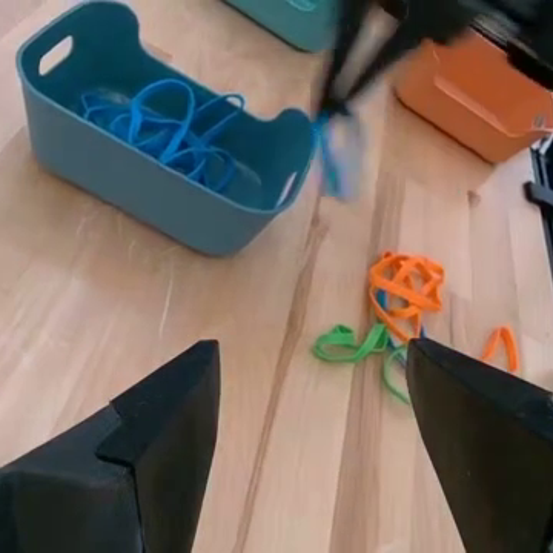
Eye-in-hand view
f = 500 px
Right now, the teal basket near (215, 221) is 16.2 cm from the gripper tips.
